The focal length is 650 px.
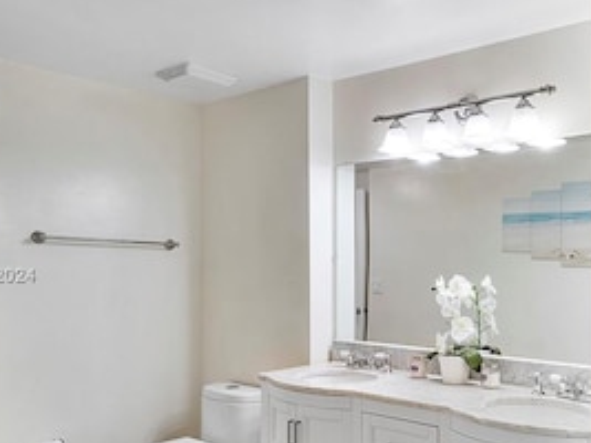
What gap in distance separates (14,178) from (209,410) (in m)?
1.38

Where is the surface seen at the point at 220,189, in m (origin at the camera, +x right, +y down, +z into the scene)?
(-0.37, -0.16, 3.82)

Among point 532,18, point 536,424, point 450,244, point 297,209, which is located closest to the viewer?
point 536,424

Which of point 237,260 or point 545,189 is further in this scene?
point 237,260

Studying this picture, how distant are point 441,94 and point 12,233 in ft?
6.67

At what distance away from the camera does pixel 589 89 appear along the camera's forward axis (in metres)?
2.21

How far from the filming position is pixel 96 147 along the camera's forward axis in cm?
361

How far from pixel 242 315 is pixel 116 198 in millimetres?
860

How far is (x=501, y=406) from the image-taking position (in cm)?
213

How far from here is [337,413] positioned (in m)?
2.43

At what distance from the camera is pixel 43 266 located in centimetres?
343

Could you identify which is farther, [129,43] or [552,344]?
[129,43]

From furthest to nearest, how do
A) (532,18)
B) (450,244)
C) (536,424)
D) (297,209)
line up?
(297,209) > (450,244) > (532,18) > (536,424)

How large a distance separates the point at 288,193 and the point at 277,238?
0.76ft

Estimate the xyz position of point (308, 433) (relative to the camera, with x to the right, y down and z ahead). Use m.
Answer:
(0.06, 0.82, 2.53)

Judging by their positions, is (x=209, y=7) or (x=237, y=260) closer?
(x=209, y=7)

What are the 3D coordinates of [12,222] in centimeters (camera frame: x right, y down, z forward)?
(-122, 2, 335)

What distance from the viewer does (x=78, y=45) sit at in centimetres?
307

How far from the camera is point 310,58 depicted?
2995 mm

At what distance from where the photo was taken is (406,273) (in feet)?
9.74

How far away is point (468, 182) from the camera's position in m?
2.72

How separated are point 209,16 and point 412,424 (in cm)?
165

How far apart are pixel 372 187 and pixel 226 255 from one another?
3.26 feet
